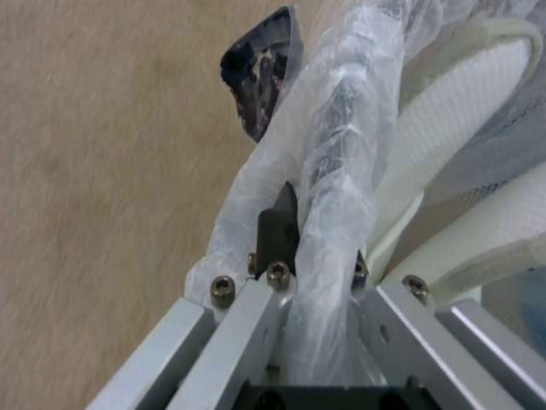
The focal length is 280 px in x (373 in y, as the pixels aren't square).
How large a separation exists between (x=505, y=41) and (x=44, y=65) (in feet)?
1.801

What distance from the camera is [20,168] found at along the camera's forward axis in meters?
0.378

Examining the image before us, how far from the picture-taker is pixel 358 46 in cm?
11.9

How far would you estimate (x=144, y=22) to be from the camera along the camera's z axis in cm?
47.2

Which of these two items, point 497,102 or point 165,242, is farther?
point 165,242

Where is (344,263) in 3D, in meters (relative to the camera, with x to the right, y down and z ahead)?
(0.026, 0.015, 0.099)

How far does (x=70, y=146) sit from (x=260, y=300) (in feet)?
1.423

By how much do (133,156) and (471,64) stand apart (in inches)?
16.24

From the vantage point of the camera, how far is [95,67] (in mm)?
429

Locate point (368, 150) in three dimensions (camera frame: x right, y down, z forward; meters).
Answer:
(0.039, -0.017, 0.112)

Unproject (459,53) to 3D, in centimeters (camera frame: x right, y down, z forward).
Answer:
(10.0, -6.1, 14.5)

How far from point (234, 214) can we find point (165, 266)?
11.01 inches

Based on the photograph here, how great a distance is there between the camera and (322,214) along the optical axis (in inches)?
4.08

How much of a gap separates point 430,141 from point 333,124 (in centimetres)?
8.2

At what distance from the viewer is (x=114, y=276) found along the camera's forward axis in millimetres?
376

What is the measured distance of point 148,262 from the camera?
38.8 cm

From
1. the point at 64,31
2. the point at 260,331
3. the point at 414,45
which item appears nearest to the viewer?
the point at 260,331

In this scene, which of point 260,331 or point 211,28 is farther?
point 211,28

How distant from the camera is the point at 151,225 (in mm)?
399

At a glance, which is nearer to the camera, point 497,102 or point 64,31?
point 497,102

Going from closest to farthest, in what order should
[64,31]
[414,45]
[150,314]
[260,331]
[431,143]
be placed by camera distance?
[260,331]
[414,45]
[431,143]
[150,314]
[64,31]

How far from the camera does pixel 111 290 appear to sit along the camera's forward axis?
372mm

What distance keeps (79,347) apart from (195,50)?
38.4cm
